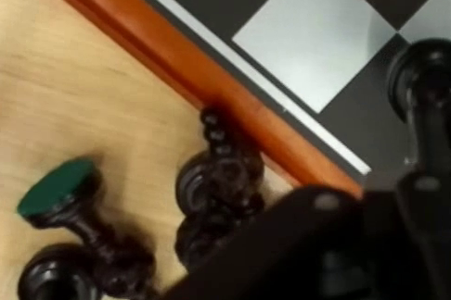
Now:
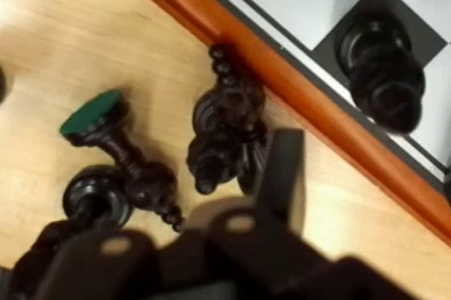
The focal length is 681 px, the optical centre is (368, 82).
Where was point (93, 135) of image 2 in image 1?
[58, 216]
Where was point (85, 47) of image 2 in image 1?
[49, 108]
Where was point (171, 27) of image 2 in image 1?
[151, 85]
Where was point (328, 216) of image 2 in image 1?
hidden
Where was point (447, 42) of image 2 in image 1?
out of view
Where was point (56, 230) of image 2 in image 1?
out of view
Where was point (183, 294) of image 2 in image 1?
on the gripper
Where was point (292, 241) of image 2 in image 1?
on the gripper
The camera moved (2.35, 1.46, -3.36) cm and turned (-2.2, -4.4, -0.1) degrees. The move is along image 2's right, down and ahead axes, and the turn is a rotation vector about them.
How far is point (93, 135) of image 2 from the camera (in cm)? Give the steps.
Match in image 1: (58, 216)
Lens distortion: small
Without the rotation = (58, 216) rotated by (2.2, 4.4, 0.1) degrees = (121, 185)
Shift in y = 185 − 135 = 50 px
Pixels from centre = 185 − 82 = 103 px
Depth = (focal length × move down − pixels from centre × move ahead) / shift = (681 × 1.46 − 103 × (-3.36)) / 50 = (994.26 − (-346.08)) / 50 = 1340.34 / 50 = 26.8 cm
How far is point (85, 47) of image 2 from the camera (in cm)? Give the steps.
Match in image 1: (49, 108)
Lens distortion: small
Without the rotation = (49, 108) rotated by (2.2, 4.4, 0.1) degrees = (111, 81)
Shift in y = 81 − 47 = 34 px
Pixels from centre = 81 − 82 = -1 px
Depth = (focal length × move down − pixels from centre × move ahead) / shift = (681 × 1.46 − (-1) × (-3.36)) / 34 = (994.26 − 3.36) / 34 = 990.9 / 34 = 29.1 cm
